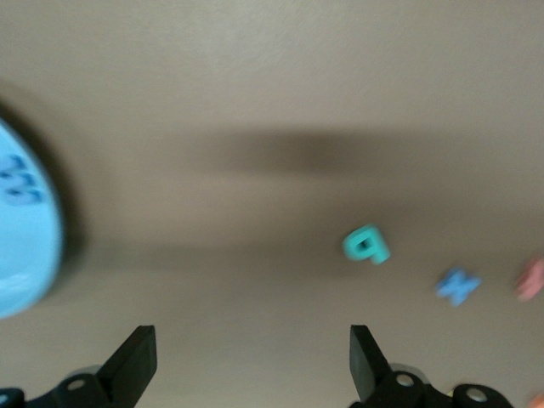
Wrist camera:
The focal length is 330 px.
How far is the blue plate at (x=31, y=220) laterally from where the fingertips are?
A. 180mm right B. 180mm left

B.

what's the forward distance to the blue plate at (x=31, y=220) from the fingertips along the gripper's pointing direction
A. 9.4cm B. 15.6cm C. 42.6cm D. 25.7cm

A.

